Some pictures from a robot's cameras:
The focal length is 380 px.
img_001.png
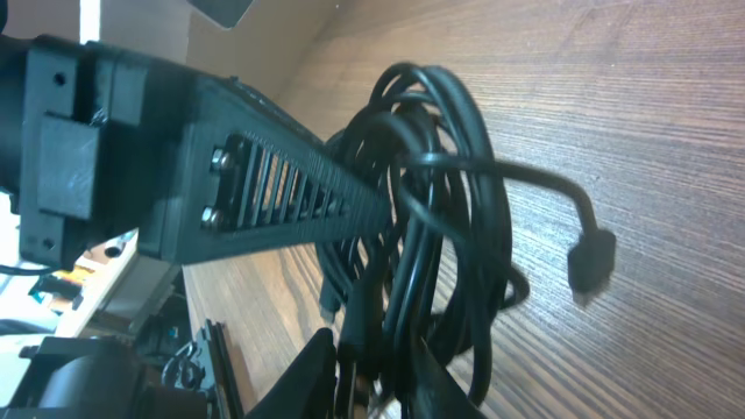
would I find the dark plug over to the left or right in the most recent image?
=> right
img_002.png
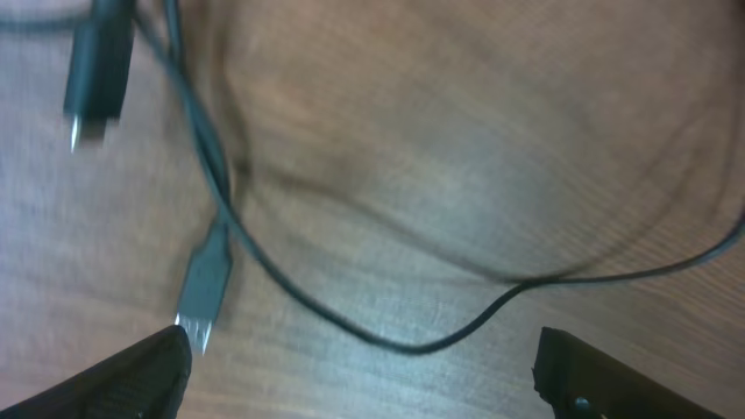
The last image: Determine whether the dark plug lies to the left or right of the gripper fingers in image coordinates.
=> left
